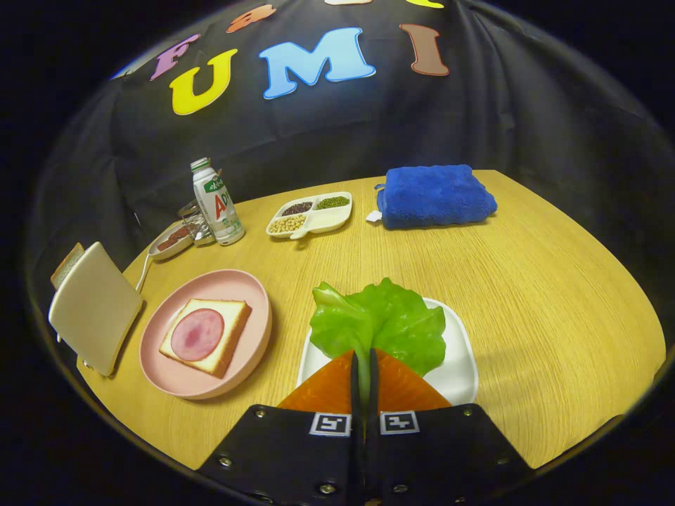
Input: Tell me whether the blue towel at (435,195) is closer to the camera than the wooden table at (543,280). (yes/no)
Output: no
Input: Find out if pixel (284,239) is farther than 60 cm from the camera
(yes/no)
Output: no
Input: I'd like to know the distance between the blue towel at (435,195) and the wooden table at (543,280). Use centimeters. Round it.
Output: Straight-line distance, the blue towel at (435,195) to the wooden table at (543,280): 21 cm.
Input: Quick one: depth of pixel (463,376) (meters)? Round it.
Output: In camera coordinates, pixel (463,376) has a depth of 0.13 m.
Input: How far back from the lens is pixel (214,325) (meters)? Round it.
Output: The depth of pixel (214,325) is 0.21 m.
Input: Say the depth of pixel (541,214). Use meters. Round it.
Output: From the lens, pixel (541,214) is about 0.32 m away.
